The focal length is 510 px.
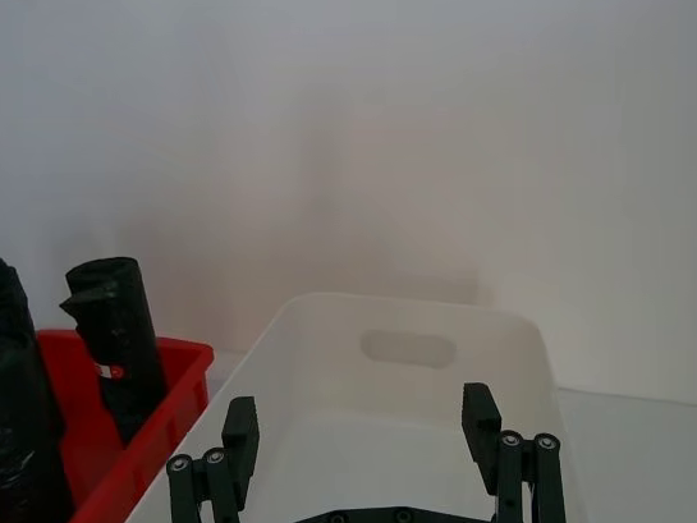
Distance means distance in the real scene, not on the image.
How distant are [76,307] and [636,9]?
0.433 m

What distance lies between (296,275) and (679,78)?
0.350 m

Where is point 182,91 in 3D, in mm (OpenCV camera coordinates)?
(-147, -150, 439)

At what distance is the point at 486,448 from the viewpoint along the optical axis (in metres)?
0.144

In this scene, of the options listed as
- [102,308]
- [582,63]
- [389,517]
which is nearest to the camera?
[389,517]

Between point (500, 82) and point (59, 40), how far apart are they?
386 mm

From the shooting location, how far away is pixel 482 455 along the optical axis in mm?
144

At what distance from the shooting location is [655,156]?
37.9 cm

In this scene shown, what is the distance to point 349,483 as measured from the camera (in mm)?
375

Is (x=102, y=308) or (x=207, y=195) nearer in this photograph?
(x=102, y=308)

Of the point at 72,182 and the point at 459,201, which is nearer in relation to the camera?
the point at 459,201

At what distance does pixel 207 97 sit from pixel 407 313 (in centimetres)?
25.4

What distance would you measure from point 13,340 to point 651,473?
1.460 ft

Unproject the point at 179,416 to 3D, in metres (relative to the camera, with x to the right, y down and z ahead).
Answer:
(-0.127, 0.117, 0.381)

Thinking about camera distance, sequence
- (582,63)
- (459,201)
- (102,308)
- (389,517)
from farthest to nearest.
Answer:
(459,201), (582,63), (102,308), (389,517)

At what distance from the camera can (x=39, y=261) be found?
0.551m

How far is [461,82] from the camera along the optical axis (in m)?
0.387

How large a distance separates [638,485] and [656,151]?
252 mm

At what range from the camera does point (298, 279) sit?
1.616ft

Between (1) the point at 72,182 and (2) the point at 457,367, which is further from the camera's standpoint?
(1) the point at 72,182

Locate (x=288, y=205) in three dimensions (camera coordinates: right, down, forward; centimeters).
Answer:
(-5.5, -5.2, 46.2)

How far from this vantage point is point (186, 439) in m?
0.240

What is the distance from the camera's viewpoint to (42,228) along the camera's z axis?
531 millimetres
